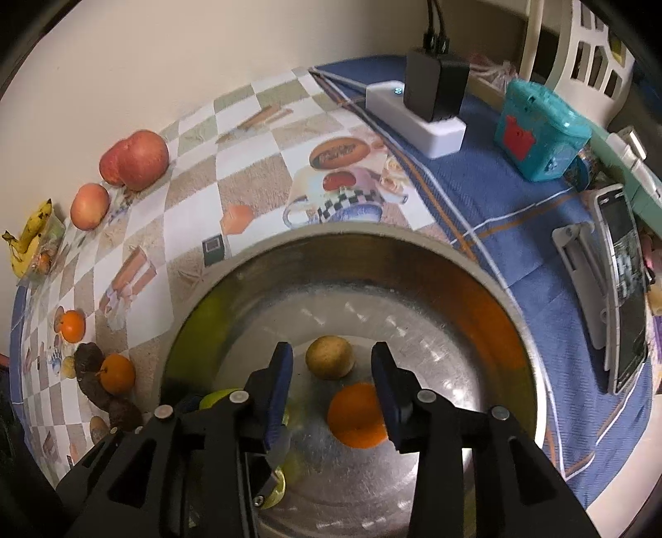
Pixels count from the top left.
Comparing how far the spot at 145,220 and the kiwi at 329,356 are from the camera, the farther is the spot at 145,220.
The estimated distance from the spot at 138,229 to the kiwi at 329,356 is 24.7 cm.
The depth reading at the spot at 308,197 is 19.2 cm.
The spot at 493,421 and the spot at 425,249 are 9.8 cm apart.
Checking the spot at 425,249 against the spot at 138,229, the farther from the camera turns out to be the spot at 138,229.
